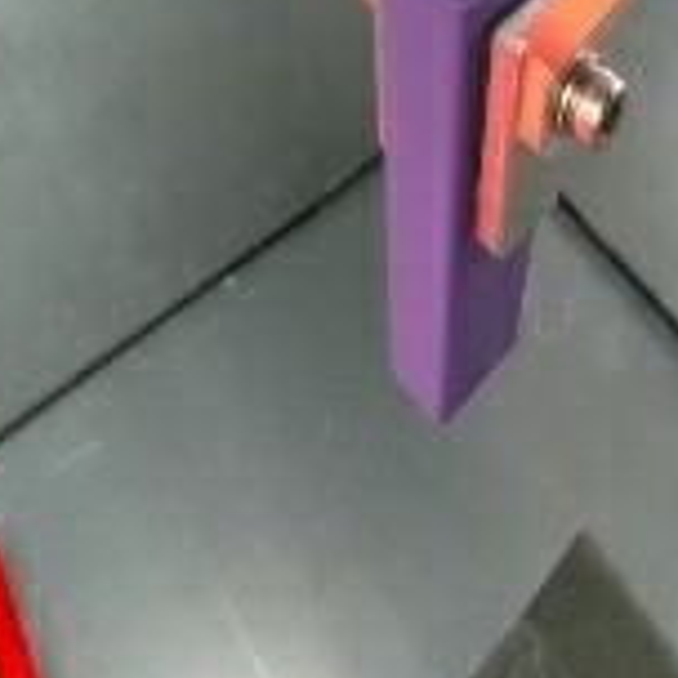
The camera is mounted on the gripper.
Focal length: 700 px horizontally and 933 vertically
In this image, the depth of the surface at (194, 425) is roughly 14 inches.
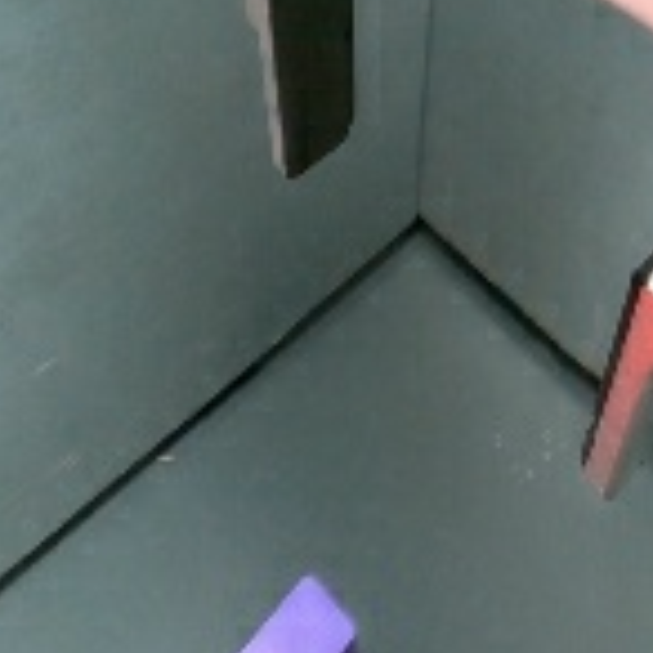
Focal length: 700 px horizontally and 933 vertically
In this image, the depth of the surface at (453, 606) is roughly 12 inches.
